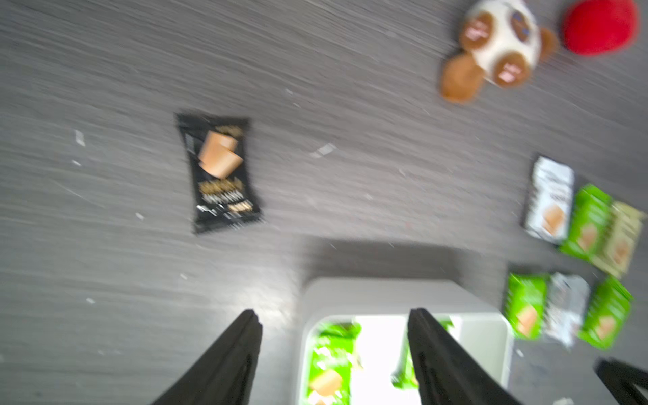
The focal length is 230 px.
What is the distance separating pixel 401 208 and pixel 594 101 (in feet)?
0.934

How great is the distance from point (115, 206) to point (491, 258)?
14.61 inches

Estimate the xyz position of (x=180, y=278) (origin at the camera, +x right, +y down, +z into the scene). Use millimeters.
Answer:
(-126, 65, 194)

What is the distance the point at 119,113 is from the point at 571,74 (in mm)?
466

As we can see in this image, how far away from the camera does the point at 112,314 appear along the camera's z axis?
185mm

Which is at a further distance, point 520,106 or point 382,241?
point 520,106

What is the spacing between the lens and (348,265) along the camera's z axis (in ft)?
0.735

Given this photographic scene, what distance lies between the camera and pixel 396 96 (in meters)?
0.222

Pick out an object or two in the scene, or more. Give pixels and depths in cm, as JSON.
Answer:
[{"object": "lone black packet", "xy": [218, 171], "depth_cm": 18.1}]

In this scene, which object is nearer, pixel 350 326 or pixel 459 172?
pixel 350 326

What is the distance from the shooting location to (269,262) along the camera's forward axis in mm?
209

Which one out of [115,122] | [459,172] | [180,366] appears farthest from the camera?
[459,172]

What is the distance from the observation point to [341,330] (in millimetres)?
192

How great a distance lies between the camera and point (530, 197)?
0.263 metres

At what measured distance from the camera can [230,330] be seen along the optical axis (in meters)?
0.079

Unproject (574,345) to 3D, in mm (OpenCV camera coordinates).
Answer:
(328, 185, 299)

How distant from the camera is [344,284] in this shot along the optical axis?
217mm

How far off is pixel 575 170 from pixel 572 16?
16.3cm
